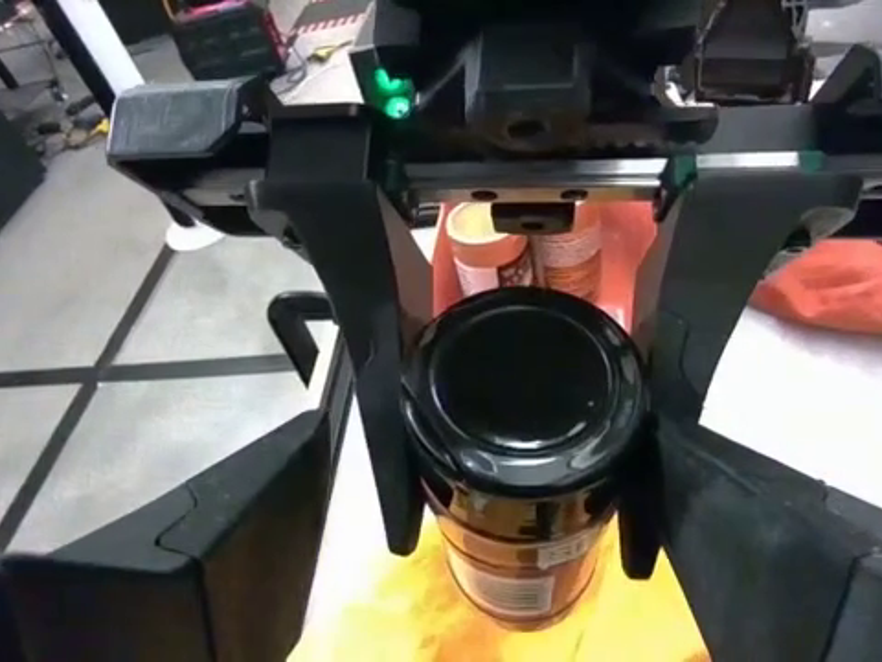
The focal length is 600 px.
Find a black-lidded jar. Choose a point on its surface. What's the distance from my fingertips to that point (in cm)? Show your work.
Where the fingertips would meet: at (493, 440), depth ≈ 11.0 cm
Black-lidded jar: at (526, 396), depth ≈ 10.9 cm
Forward = object depth − fingertip depth = 10.9 − 11.0 = -0.1 cm
Right of the fingertips ≈ 0.6 cm
Down from the fingertips ≈ -0.8 cm
Distance = √(forward² + right² + down²) = √((-0.1)² + 0.6² + (-0.8)²) = 1.0 cm
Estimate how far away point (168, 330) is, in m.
1.980
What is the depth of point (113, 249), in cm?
240.4
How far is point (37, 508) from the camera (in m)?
1.598
